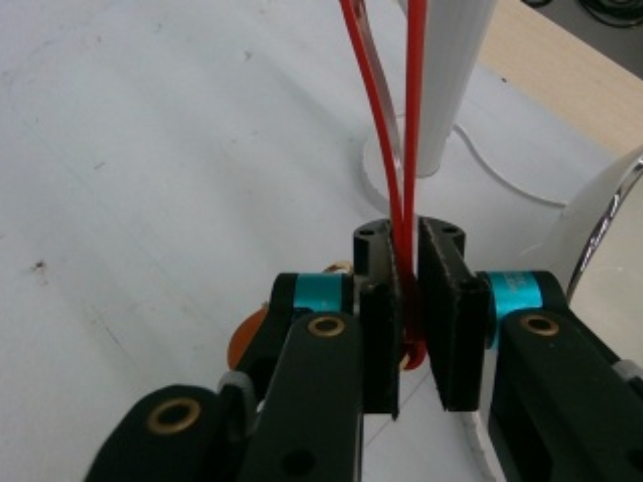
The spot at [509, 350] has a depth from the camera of 6.6 cm.
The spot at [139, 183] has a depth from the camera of 23.1 cm.
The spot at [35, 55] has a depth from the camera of 26.7 cm.
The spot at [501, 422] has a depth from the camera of 7.1 cm.
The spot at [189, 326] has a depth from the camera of 20.2 cm.
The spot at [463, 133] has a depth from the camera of 21.4 cm.
